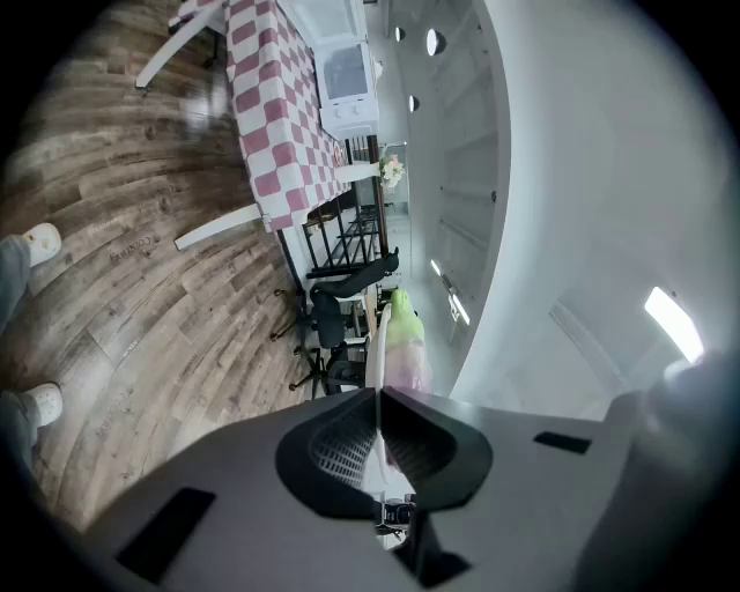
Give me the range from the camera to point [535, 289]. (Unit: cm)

Around 174 cm.

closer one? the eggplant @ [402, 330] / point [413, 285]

The eggplant @ [402, 330].

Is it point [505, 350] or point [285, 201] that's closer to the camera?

It looks like point [285, 201] is nearer.

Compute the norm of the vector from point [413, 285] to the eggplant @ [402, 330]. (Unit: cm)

It comes to 572 cm.

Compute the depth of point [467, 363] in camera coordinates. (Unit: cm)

I'd say 262 cm.

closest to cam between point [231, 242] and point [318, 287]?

The nearer one is point [231, 242].

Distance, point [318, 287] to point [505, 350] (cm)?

Around 297 cm, point to point.

